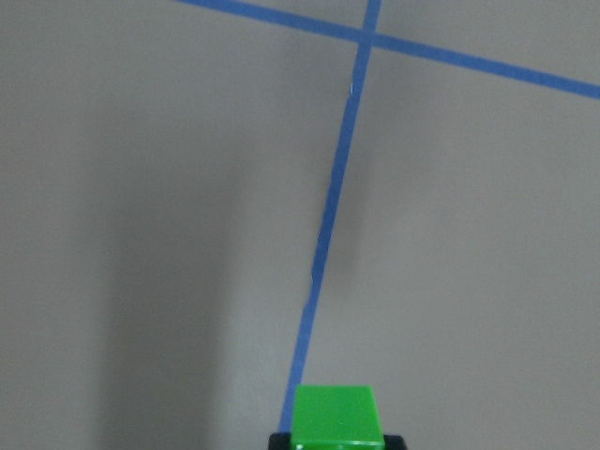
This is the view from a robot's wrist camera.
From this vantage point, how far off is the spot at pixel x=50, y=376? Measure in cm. 32.9 centimetres
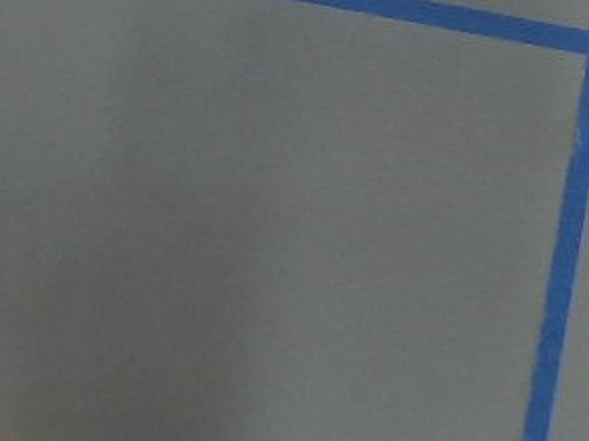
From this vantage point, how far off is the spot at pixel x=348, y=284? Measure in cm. 36.7 centimetres
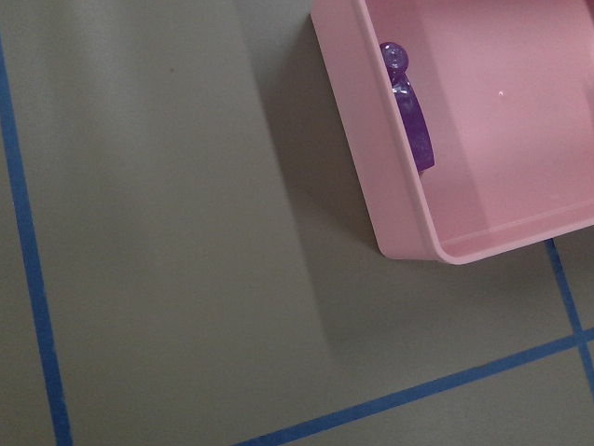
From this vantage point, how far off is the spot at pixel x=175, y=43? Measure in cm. 34.0 centimetres
